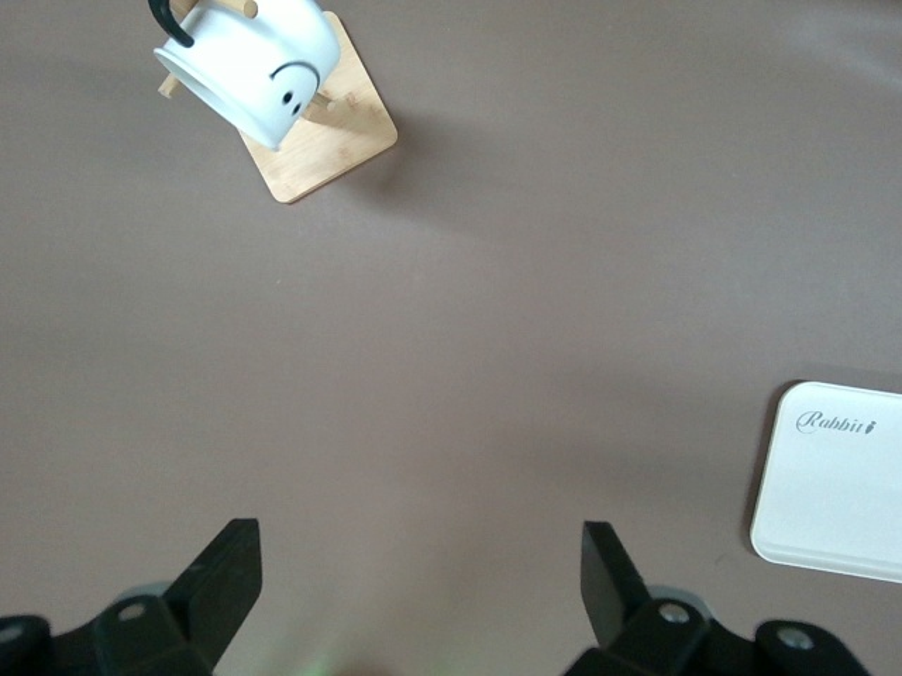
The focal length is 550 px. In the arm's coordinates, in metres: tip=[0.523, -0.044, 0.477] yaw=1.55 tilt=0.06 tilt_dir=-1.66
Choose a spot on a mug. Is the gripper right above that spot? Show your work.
Mug: pixel (258, 69)
Spot straight below the gripper: (470, 362)
Error right in the picture ≈ -0.116 m
Error up in the picture ≈ 0.218 m
Picture right, in the arm's axes = (cos(yaw), sin(yaw)) = (cos(1.55), sin(1.55)) = (0.021, 1.000)
Picture up, in the arm's axes = (-sin(yaw), cos(yaw)) = (-1.000, 0.021)
Move = error right × picture right + error up × picture up = -0.116 × (0.021, 1.000) + 0.218 × (-1.000, 0.021) = (-0.220, -0.111) m
Target = tip + move = (0.523, -0.044) + (-0.220, -0.111) = (0.303, -0.155) m
Distance to move = √((-0.220)² + (-0.111)²) = 0.246 m
Lined up (within 0.02 m)? 0.246 ≥ 0.02, so no
